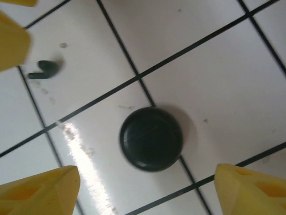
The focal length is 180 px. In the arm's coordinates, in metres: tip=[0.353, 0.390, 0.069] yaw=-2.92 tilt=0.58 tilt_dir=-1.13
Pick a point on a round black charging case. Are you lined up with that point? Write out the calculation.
Round black charging case: at (151, 139)
Spot straight below the gripper: (153, 162)
Error right in the image ~ -0.002 m
Error up in the image ~ 0.016 m
Image right, in the arm's axes = (cos(yaw), sin(yaw)) = (cos(-2.92), sin(-2.92)) = (-0.976, -0.220)
Image up, in the arm's axes = (-sin(yaw), cos(yaw)) = (0.220, -0.976)
Move = error right * image right + error up * image up = -0.002 * (-0.976, -0.220) + 0.016 * (0.220, -0.976) = (0.005, -0.015) m
Goal = tip + move = (0.353, 0.390) + (0.005, -0.015) = (0.358, 0.375) m
Distance to move = sqrt(0.005**2 + (-0.015)**2) = 0.016 m
Lined up (within 0.02 m)? 0.016 < 0.02, so yes
